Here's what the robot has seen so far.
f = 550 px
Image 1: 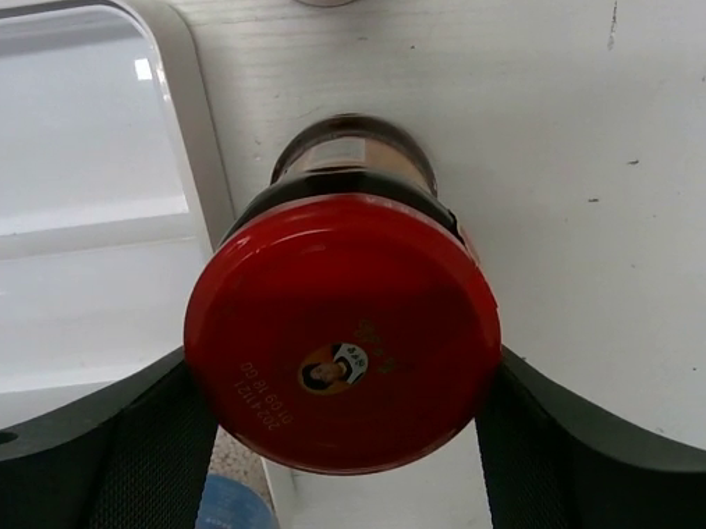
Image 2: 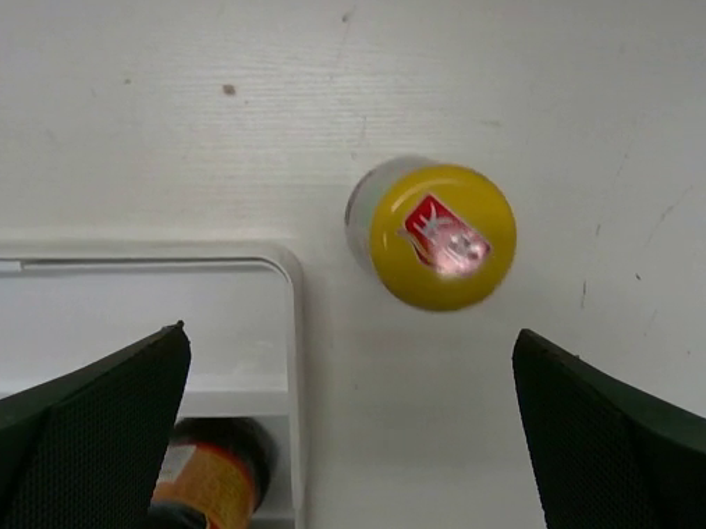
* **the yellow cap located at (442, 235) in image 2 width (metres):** 0.033
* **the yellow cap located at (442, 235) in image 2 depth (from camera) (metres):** 0.120
